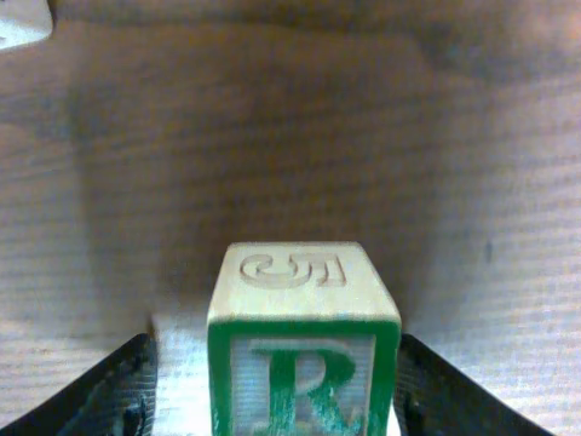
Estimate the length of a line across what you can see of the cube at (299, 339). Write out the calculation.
Actual span ≈ 3.0 cm
Edges: (208, 339), (398, 339)
Span in the image = 398 - 208 = 190 px
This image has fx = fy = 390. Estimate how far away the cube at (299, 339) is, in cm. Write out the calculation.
Distance from the camera = focal length · actual span / span in the image = 390 · 3.0 / 190 = 6.2 cm
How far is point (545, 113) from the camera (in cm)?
7.9
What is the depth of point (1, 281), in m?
0.091
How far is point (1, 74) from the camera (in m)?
0.077
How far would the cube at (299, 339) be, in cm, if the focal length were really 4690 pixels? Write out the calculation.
Distance from the camera = focal length · actual span / span in the image = 4690 · 3.0 / 190 = 74.1 cm
